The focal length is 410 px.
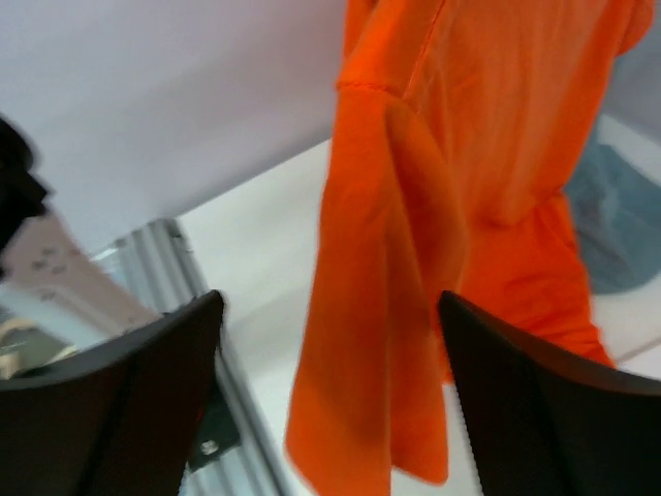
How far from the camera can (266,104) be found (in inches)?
25.51

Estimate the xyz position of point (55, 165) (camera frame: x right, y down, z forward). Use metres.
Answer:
(-0.380, -0.115, 0.541)

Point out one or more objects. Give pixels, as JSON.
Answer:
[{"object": "orange t-shirt", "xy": [412, 311]}]

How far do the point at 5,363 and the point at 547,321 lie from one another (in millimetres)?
718

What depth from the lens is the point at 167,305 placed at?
591mm

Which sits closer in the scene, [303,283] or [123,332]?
[123,332]

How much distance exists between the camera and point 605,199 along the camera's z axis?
0.513m

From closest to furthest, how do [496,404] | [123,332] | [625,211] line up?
[496,404] → [123,332] → [625,211]

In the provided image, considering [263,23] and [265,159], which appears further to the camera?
[265,159]

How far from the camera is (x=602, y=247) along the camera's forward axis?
495mm

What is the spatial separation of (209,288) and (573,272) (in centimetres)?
48.7

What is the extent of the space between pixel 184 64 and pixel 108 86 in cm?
9.9

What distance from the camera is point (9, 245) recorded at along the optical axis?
233 millimetres

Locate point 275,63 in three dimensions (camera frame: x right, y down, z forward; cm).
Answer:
(-9.1, -28.3, 60.7)

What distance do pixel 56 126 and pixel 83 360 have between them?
1.809 feet

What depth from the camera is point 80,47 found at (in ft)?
1.527

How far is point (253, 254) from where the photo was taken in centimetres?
62.1

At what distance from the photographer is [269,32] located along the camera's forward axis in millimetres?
570
